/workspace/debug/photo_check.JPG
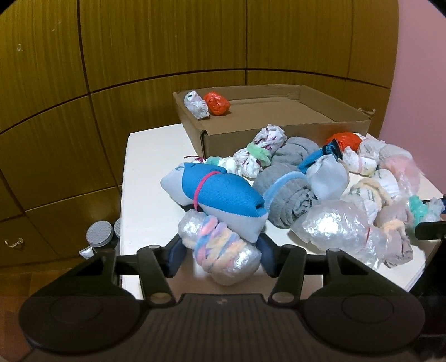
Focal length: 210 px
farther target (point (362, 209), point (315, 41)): point (315, 41)
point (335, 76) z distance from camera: 466 millimetres
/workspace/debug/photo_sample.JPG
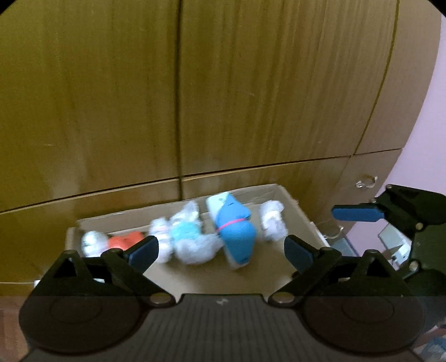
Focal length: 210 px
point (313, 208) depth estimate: 460 millimetres
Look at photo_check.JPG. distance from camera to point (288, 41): 381 millimetres
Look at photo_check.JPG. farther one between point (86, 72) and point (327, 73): point (327, 73)
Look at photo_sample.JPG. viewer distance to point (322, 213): 505 millimetres
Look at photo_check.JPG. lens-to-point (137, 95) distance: 327 millimetres
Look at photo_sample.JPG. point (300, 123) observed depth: 269 millimetres
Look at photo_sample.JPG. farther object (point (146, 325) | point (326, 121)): point (326, 121)
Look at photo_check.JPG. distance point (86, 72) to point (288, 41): 432 millimetres
